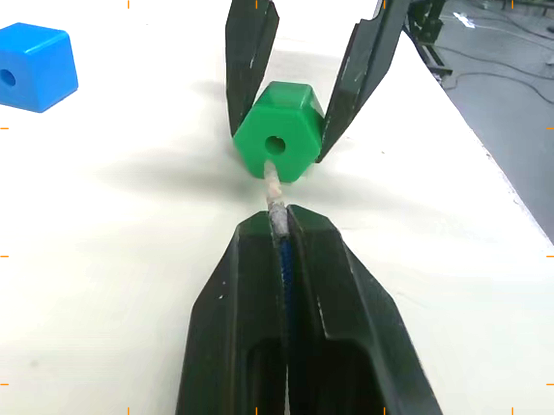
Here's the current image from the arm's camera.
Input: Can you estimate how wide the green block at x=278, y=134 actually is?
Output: It's about 3 centimetres across.
